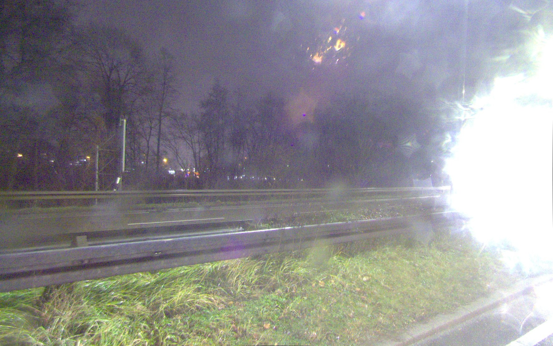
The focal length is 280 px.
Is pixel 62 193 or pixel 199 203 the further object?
pixel 199 203

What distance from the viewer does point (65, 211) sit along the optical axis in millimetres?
10584

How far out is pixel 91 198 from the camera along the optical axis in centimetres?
1227

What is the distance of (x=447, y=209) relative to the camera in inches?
224

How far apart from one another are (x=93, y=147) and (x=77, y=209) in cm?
284

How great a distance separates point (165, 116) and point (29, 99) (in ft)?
64.7

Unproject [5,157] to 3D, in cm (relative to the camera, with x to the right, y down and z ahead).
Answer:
(-1458, -91, 1514)

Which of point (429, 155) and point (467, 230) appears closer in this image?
point (467, 230)

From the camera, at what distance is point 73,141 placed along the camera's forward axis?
1365 cm

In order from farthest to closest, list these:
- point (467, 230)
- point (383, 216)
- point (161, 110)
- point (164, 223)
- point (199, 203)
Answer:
point (161, 110) → point (199, 203) → point (164, 223) → point (467, 230) → point (383, 216)

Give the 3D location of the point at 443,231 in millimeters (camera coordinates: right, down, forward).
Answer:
(3453, 1131, 5937)

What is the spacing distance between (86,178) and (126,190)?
213 cm

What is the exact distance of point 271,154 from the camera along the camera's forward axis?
69.3 feet

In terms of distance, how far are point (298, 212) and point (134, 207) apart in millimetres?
9883

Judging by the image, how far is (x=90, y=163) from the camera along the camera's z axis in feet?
40.7

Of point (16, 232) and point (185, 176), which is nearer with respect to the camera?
point (16, 232)

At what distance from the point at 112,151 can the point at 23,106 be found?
29.6ft

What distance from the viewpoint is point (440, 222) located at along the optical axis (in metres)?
5.61

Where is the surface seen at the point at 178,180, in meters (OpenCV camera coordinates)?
(-6.41, 0.31, 18.16)

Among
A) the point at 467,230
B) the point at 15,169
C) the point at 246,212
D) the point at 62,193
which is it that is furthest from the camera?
the point at 15,169

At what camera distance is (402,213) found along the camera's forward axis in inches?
193

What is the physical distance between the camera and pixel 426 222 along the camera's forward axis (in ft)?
17.4

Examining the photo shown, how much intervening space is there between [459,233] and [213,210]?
857 cm
